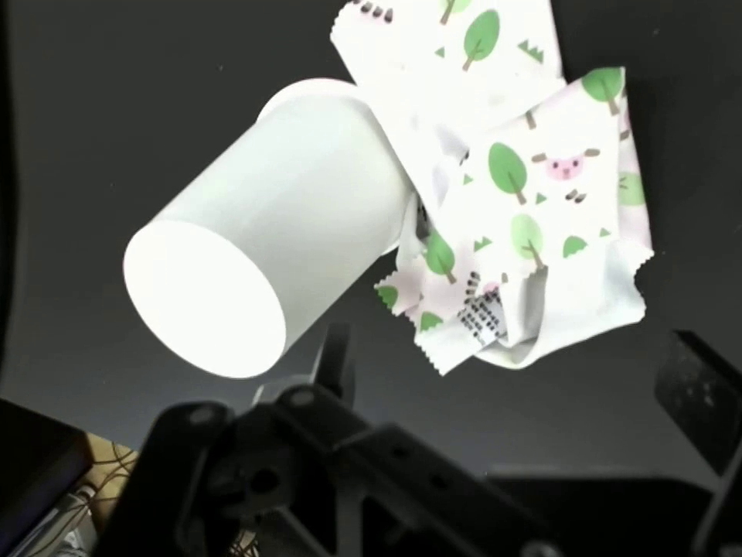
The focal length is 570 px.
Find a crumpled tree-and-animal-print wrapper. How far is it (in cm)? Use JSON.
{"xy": [524, 186], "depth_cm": 22.3}
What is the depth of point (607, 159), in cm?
20.8
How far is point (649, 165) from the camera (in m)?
0.226
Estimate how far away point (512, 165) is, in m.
0.219
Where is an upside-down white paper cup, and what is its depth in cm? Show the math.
Pixel: (291, 193)
Edge pixels: (209, 165), (338, 297)
Apparent size = sqrt((338 - 209)^2 + (297 - 165)^2) = 185 px
Physical size: about 6.9 cm
Depth = focal length * physical size / apparent size = 570 * 6.9 / 185 = 21.3 cm
